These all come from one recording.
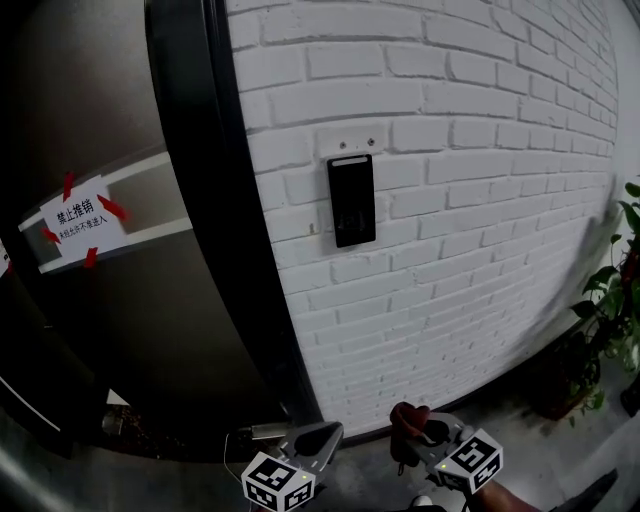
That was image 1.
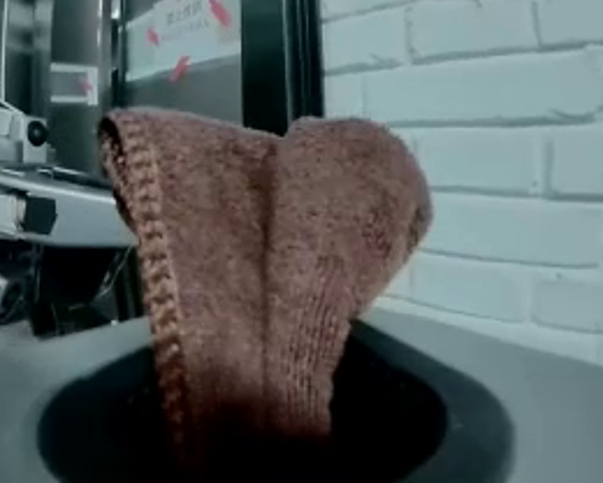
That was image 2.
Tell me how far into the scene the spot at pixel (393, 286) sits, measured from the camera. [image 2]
409 mm
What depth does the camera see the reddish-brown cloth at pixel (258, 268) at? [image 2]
81 mm
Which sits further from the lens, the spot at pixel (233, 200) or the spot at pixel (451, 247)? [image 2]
the spot at pixel (451, 247)
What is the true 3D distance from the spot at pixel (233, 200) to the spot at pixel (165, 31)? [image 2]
1006 mm
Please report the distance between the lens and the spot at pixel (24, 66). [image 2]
1433 mm
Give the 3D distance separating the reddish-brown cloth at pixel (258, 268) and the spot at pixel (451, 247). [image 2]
319 mm
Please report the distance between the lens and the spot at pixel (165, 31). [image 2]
822 mm
